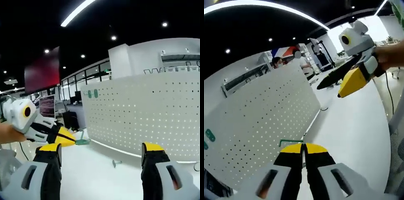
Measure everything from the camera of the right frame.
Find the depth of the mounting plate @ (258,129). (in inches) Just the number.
11.3
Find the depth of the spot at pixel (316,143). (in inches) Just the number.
14.4
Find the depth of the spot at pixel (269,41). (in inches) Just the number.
111.7
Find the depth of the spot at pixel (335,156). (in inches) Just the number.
10.3
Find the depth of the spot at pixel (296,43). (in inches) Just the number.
173.5
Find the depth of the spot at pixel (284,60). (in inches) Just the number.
135.0
